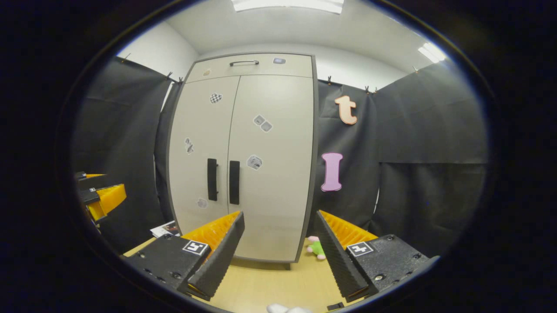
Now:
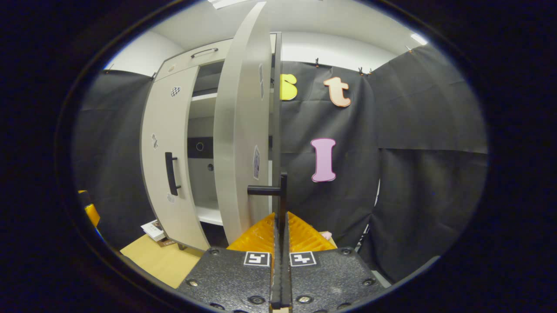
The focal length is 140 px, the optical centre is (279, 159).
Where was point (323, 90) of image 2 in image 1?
[334, 108]
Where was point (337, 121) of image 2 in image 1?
[345, 137]
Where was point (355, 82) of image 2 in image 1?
[362, 100]
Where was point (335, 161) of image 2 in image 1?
[341, 173]
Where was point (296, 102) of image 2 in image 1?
hidden
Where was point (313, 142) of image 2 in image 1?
[324, 156]
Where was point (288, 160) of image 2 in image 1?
hidden
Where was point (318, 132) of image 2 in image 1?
[328, 147]
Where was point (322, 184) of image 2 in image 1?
[328, 193]
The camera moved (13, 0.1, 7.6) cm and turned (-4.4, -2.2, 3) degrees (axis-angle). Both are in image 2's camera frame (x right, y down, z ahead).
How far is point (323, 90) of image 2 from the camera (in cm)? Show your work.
Same point in image 1: (334, 108)
Lens distortion: too large to triangulate
Depth ≈ 84.2 cm
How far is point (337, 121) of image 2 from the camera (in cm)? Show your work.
Same point in image 1: (345, 137)
Lens distortion: too large to triangulate
Depth ≈ 84.9 cm
